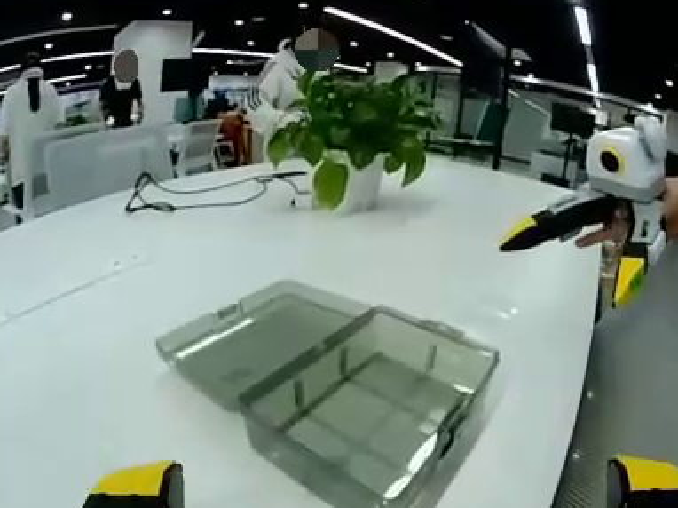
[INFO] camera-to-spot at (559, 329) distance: 0.38 metres.
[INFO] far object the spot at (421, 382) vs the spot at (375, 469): The spot at (421, 382).
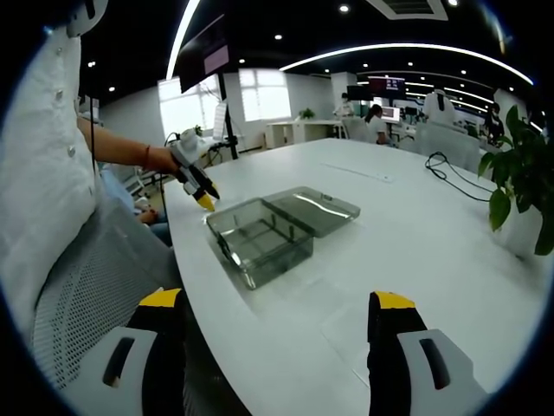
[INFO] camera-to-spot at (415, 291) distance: 0.17 metres.
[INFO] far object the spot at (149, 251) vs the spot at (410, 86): The spot at (410, 86).
